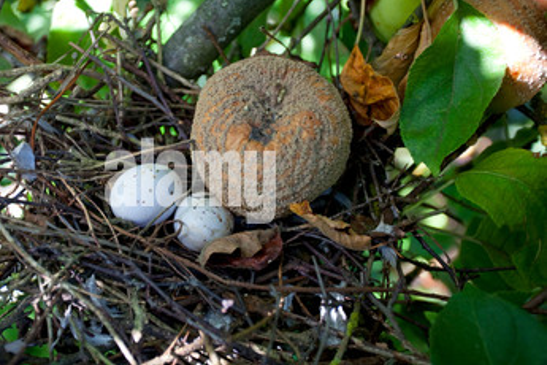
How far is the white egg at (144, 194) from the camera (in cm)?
31.1
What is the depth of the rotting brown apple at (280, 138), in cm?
30.0
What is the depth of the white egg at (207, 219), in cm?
30.1
